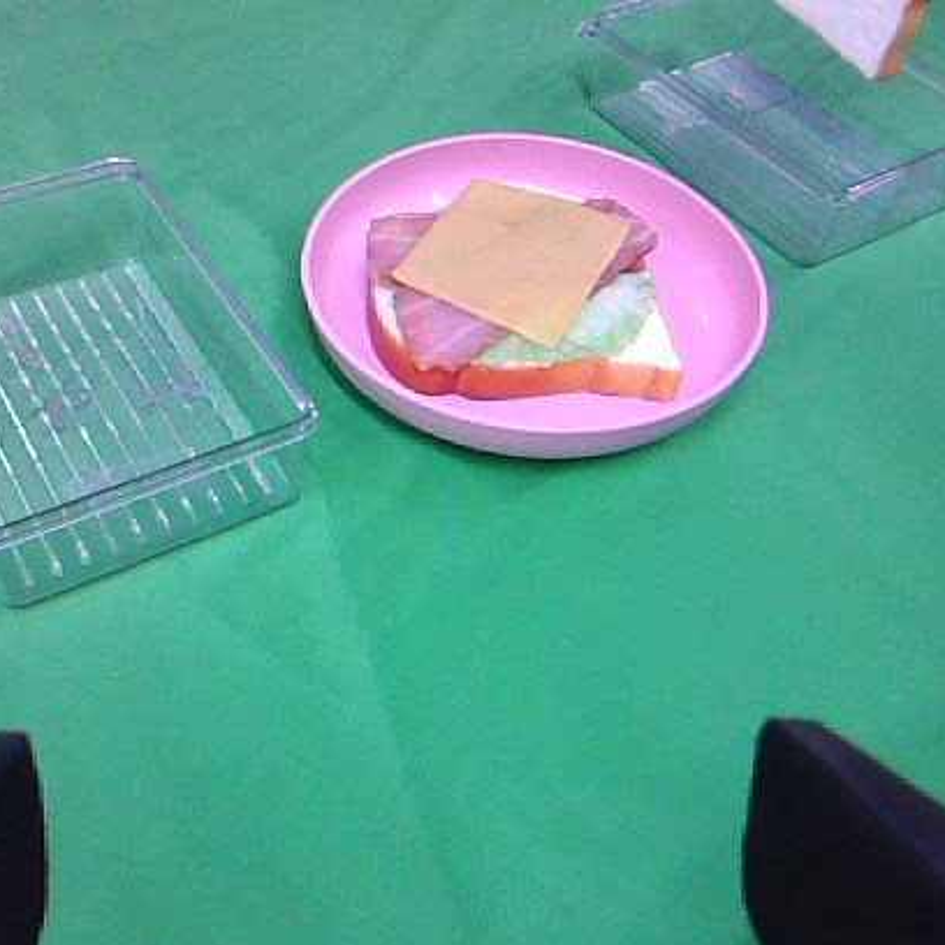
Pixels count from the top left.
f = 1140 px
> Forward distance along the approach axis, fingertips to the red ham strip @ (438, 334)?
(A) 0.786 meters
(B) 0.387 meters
(B) 0.387 meters
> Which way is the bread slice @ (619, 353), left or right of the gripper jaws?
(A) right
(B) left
(A) right
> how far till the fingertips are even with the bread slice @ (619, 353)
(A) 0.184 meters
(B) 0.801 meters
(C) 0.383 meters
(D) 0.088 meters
(C) 0.383 meters
